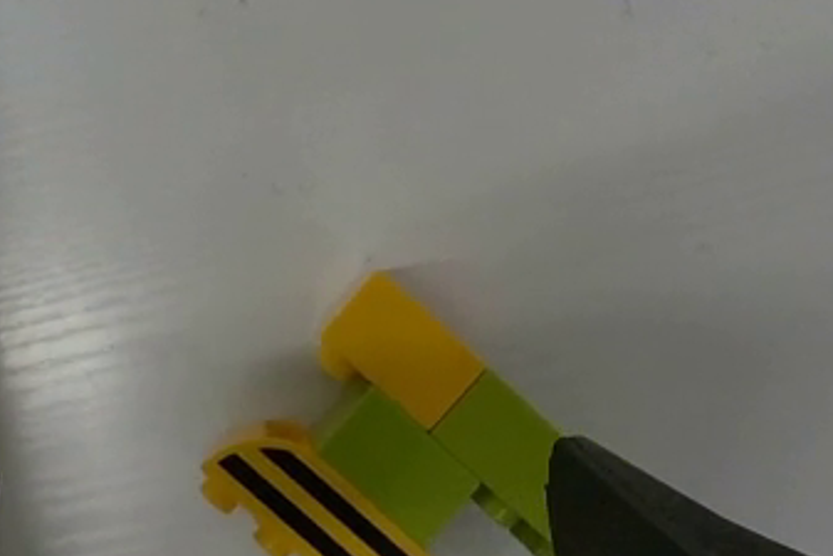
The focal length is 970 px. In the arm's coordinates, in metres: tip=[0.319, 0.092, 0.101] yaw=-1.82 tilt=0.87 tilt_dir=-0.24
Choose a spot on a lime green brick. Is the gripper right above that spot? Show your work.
Lime green brick: at (372, 441)
Going straight down, the gripper lands at: (282, 416)
Error right in the picture ≈ 0.019 m
Error up in the picture ≈ -0.003 m
Picture right, in the arm's axes = (cos(yaw), sin(yaw)) = (cos(-1.82), sin(-1.82)) = (-0.247, -0.969)
Picture up, in the arm's axes = (-sin(yaw), cos(yaw)) = (0.969, -0.247)
Move = error right · picture right + error up · picture up = 0.019 · (-0.247, -0.969) + (-0.003) · (0.969, -0.247) = (-0.008, -0.018) m
Goal = tip + move = (0.319, 0.092) + (-0.008, -0.018) = (0.311, 0.074) m
Distance to move = √((-0.008)² + (-0.018)²) = 0.01970 m
Lined up (within 0.02 m)? 0.01970 < 0.02, so yes
